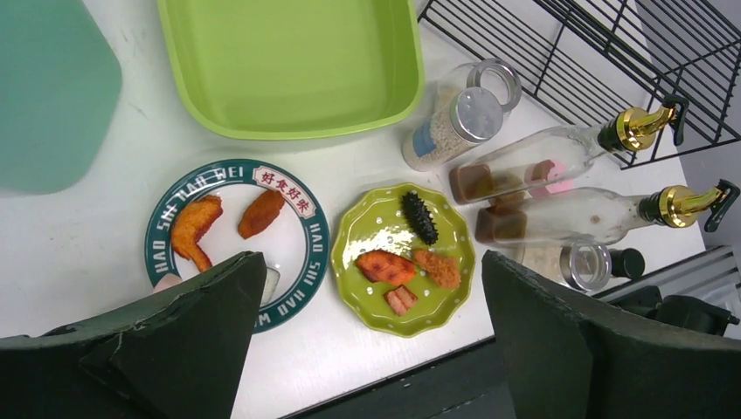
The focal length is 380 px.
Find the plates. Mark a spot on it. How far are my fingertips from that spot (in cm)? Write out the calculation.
Where the fingertips would meet: at (371, 260), depth ≈ 14.9 cm
Plates: at (377, 309), depth ≈ 48.0 cm
Ahead = object depth - fingertip depth = 48.0 - 14.9 = 33.1 cm
Right of the fingertips ≈ 0.5 cm
Down from the fingertips ≈ 10.3 cm
Total distance = √(ahead² + right² + down²) = √(33.1² + 0.5² + 10.3²) = 34.7 cm
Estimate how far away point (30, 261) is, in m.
0.389
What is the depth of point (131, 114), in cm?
43.2
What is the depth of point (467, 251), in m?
0.515
